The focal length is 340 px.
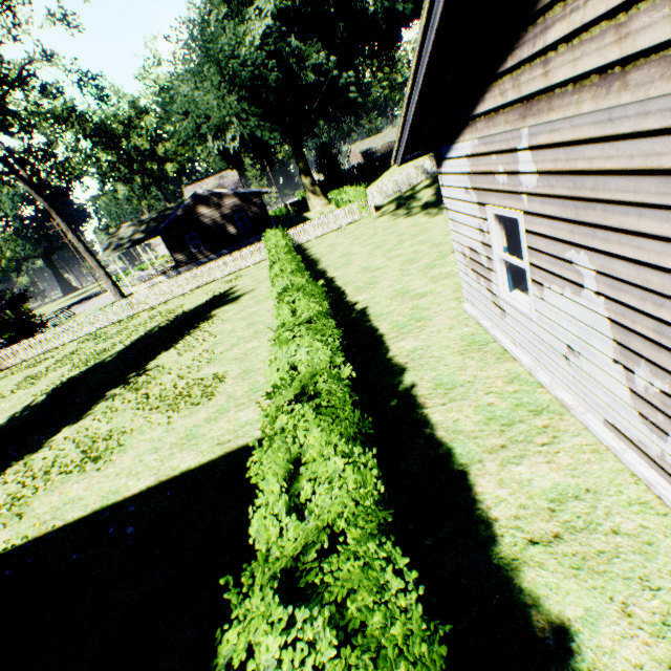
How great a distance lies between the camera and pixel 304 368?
471 cm

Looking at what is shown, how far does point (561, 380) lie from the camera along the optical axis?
15.4 feet

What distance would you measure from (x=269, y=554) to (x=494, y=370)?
4.83 metres

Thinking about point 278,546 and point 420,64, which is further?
point 420,64

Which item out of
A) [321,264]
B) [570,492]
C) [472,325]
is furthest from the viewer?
[321,264]

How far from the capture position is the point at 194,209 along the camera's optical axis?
1228 inches

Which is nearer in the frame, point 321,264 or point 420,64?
point 420,64

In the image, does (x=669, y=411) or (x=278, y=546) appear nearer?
(x=278, y=546)

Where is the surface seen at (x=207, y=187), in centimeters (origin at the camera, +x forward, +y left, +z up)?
(6775, 2594, 2996)

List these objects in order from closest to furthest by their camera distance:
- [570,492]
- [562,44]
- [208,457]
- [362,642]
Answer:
[362,642]
[562,44]
[570,492]
[208,457]

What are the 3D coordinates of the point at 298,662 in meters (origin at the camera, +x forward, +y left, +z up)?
(1.82, 0.20, -1.77)

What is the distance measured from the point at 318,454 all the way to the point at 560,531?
8.66 ft

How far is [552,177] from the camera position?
11.3 feet

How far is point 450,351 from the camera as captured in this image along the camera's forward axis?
6840mm

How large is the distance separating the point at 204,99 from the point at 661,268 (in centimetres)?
4041

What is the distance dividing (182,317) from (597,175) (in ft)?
62.5

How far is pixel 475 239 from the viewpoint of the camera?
238 inches

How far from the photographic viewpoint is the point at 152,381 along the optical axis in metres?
11.6

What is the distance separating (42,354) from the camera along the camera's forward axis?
24656 millimetres

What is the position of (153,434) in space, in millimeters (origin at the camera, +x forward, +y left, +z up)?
(8297, 4498, -2450)

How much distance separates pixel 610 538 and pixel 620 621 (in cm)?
71

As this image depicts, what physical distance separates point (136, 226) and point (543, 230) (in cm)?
3853

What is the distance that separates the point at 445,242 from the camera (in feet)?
43.4
